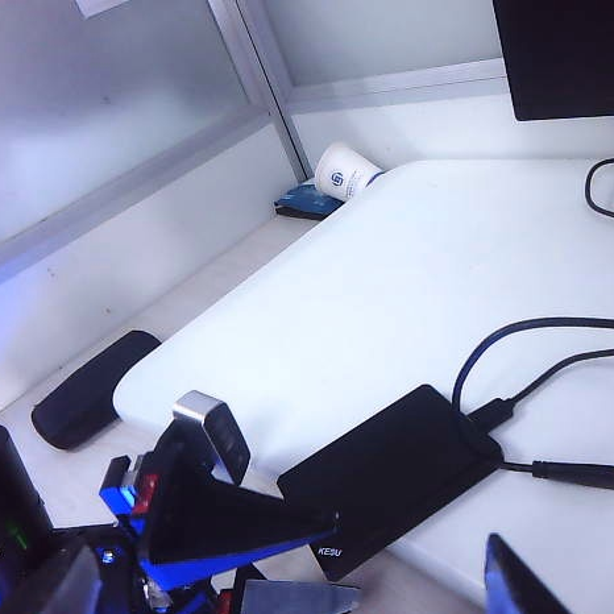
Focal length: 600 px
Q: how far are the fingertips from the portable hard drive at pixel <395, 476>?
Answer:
255 millimetres
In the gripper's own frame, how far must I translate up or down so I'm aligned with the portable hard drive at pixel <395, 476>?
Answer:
down by 176 millimetres
